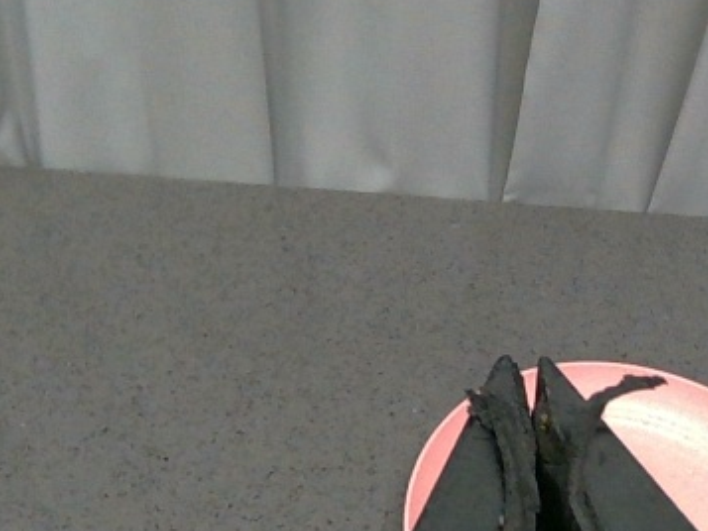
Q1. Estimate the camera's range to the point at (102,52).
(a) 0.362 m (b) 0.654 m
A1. (b) 0.654 m

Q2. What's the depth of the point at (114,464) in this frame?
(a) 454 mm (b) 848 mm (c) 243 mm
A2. (a) 454 mm

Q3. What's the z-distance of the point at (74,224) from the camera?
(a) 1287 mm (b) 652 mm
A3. (b) 652 mm

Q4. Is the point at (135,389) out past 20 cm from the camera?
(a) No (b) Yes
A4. (b) Yes

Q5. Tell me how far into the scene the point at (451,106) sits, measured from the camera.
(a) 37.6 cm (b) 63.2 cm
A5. (b) 63.2 cm

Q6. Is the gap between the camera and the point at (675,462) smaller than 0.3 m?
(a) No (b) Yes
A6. (a) No

